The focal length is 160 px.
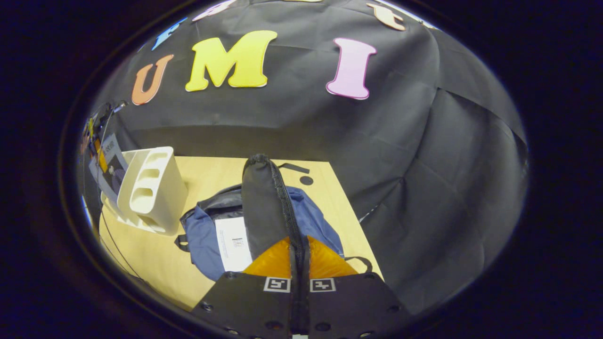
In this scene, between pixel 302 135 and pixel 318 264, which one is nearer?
pixel 318 264

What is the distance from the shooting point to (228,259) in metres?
0.304

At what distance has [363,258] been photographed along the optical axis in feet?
1.252

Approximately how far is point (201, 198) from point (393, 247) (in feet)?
3.440

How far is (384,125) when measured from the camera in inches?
22.00

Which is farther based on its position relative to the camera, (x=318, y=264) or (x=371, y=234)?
(x=371, y=234)

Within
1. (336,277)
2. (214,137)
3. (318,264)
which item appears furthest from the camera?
(214,137)

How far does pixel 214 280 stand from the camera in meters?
0.260

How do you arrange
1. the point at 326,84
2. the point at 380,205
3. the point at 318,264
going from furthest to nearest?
1. the point at 380,205
2. the point at 326,84
3. the point at 318,264

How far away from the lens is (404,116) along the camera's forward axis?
20.37 inches

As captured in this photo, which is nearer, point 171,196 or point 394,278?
point 171,196

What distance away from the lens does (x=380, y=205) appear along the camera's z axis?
87.9cm

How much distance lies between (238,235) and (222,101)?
1.776 ft

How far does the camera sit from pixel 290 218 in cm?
14.4

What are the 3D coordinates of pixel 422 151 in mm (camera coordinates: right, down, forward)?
(623, -186, 582)

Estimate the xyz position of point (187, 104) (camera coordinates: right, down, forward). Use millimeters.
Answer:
(-464, -379, 440)

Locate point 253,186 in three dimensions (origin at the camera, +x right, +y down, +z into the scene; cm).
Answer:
(-5.7, 0.2, 19.1)

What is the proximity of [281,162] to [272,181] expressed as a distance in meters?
0.557

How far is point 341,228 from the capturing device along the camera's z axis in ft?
1.562

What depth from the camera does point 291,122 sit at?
0.562 m

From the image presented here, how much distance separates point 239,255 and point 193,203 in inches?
11.14

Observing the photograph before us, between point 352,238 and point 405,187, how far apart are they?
1.704 ft

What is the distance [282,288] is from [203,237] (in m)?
0.372
